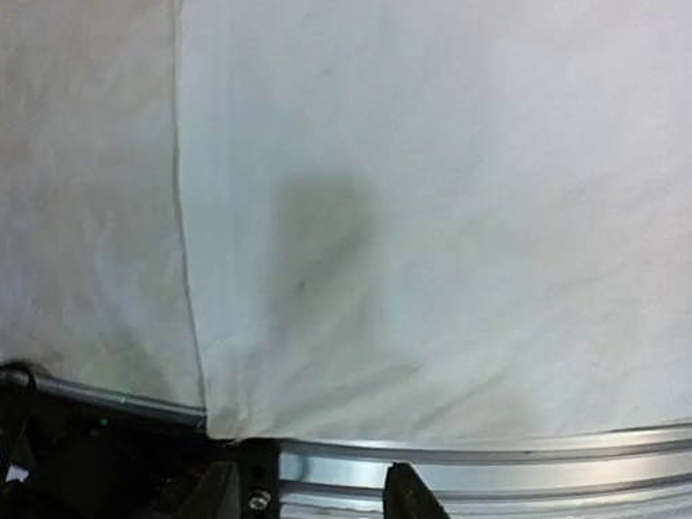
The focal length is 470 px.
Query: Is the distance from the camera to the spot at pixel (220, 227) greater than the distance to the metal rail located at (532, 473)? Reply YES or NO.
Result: NO
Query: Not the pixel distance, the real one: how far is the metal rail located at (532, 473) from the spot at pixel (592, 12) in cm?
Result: 22.6 centimetres
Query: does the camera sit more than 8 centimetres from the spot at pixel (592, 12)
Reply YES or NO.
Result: YES
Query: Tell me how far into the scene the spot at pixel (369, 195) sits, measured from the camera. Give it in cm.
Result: 18.4 centimetres
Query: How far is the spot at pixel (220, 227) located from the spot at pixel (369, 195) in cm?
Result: 6.4 centimetres
